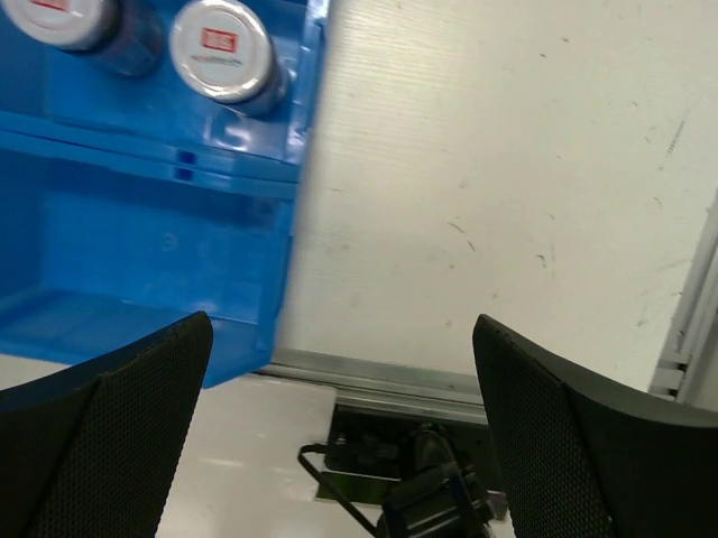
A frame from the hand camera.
- how far away is the metal rail seen at [449, 380] from the camera in this shot
1: 43.8 cm
2: 23.9 cm
- 1
- is the point at [517, 415] further away than 20 cm from cam
1: No
2: Yes
- 1
- Say the depth of the point at [24, 408].
1: 12.0 cm
2: 7.0 cm
3: 4.1 cm
4: 20.4 cm
- 2
- How far back from the lens is the point at [526, 111]?
1: 21.0 cm
2: 11.6 cm
3: 37.9 cm
4: 6.4 cm
- 3
- What depth would a depth sensor at the camera report for the point at [77, 433]?
1: 32.6 cm
2: 8.0 cm
3: 16.1 cm
4: 65.9 cm
- 2
- distance from camera to the point at [567, 160]?
1: 60.2 cm
2: 38.9 cm
- 2
- how far away is the point at [465, 291] from the camera in this shot
1: 66.5 cm
2: 41.5 cm
- 2
- From the camera, how far is the point at [657, 68]?
1: 37.2 cm
2: 25.4 cm
3: 17.4 cm
4: 54.5 cm
- 1
